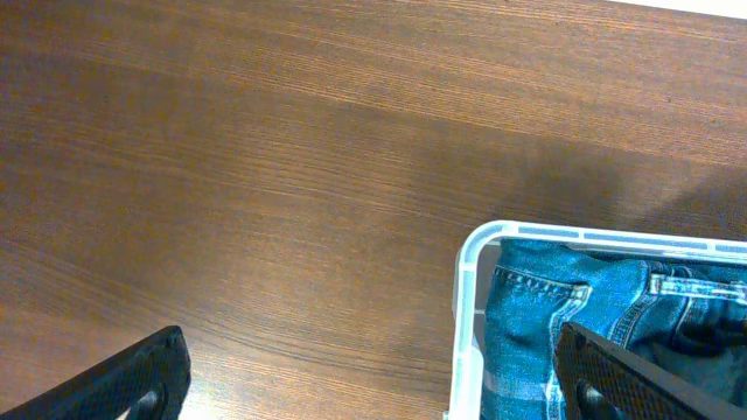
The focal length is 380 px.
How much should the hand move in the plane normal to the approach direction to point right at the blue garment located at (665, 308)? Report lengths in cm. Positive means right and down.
(+20.4, +10.4)
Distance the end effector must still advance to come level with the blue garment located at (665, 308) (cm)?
13.5
